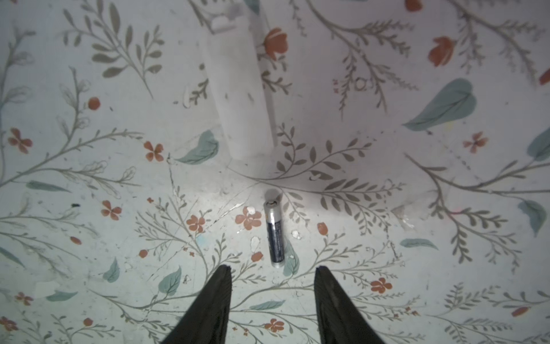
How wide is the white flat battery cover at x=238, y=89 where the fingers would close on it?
Around 2.5 cm.
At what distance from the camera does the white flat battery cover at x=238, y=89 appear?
Around 9.3 cm.
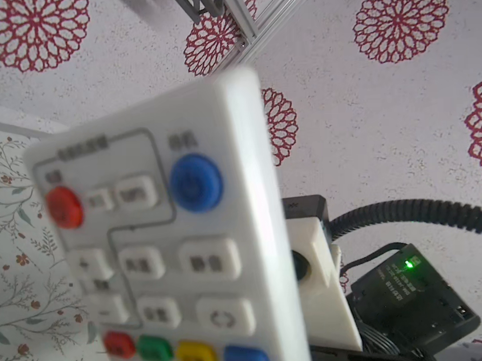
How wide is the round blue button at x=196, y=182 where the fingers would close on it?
Around 1.1 cm.
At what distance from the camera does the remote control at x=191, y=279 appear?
Around 6.8 cm.
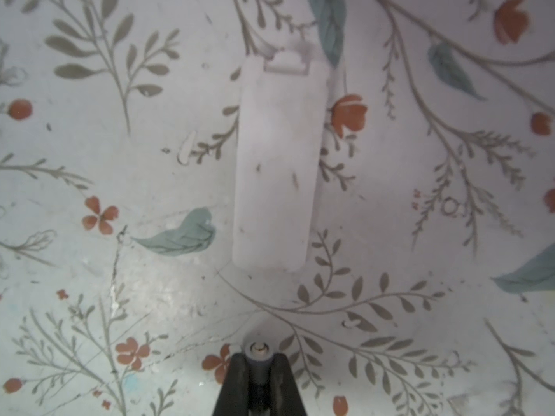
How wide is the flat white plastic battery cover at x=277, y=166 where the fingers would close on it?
Around 2.5 cm.
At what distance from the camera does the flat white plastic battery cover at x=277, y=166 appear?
Around 7.9 cm.
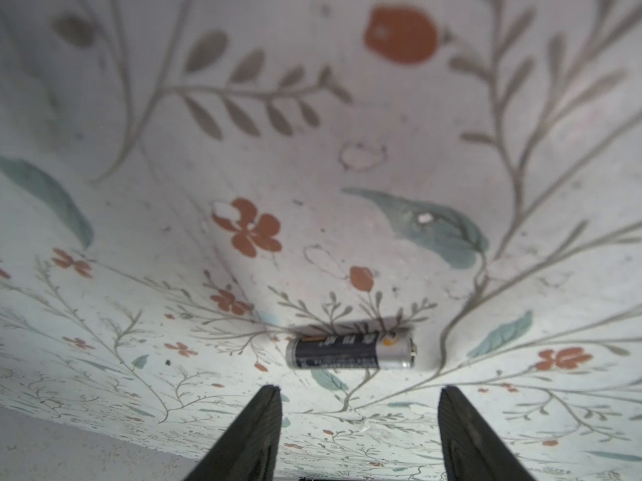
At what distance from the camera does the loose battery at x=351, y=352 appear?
Around 8.7 cm.
